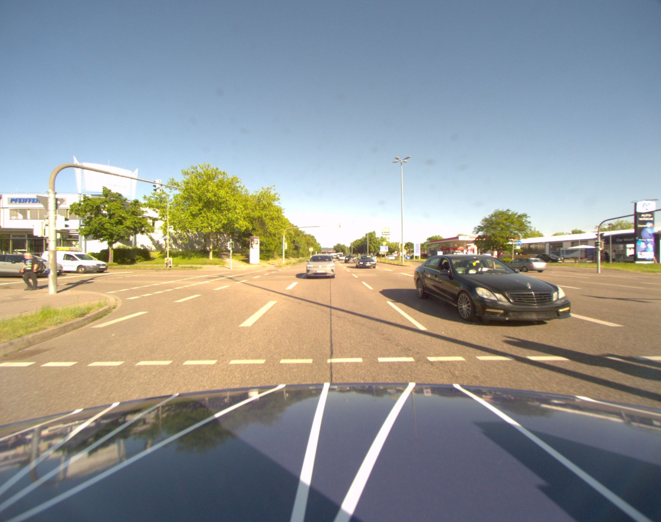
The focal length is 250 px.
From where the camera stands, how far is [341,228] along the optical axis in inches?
1388

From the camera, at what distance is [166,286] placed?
45.0ft

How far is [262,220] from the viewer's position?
45.9 metres

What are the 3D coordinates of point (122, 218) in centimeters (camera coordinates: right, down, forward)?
(-2394, -487, 2868)

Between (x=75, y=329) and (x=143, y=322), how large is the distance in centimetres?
126

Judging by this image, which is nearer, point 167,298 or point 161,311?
point 161,311

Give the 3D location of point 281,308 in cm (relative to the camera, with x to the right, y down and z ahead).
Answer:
(-154, 150, 797)

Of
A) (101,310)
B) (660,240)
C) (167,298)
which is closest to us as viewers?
(101,310)

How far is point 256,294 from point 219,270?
19.2 metres

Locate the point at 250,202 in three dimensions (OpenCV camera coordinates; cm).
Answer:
(-1437, -1057, 4526)

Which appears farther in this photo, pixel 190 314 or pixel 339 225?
pixel 339 225

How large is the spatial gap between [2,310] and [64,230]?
13.5 feet

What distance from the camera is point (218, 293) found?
1119 centimetres

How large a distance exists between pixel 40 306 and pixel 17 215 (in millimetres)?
50847

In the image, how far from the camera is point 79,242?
4009 centimetres

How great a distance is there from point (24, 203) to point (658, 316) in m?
65.7

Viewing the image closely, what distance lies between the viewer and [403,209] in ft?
111

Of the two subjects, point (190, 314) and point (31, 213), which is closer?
point (190, 314)

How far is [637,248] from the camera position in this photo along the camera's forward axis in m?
30.9

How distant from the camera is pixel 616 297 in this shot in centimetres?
965

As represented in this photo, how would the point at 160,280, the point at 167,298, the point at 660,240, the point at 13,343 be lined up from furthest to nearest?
the point at 660,240 → the point at 160,280 → the point at 167,298 → the point at 13,343

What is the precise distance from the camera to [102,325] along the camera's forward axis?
640 cm

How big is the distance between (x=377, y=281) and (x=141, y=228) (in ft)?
109
